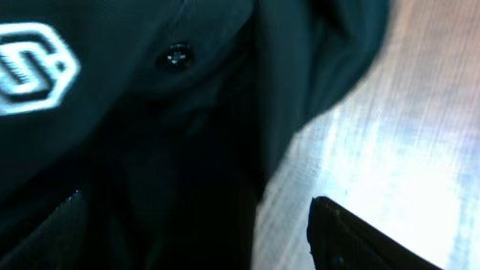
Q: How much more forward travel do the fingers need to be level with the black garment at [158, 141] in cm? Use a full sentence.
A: The gripper's remaining advance to be level with the black garment at [158, 141] is 6.3cm.
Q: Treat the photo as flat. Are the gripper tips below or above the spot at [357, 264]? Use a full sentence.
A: The gripper tips appear above the spot at [357, 264] in the photo.
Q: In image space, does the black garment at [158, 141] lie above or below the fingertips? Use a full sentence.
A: The black garment at [158, 141] appears above the fingertips in the camera image.
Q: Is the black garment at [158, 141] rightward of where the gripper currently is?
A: no
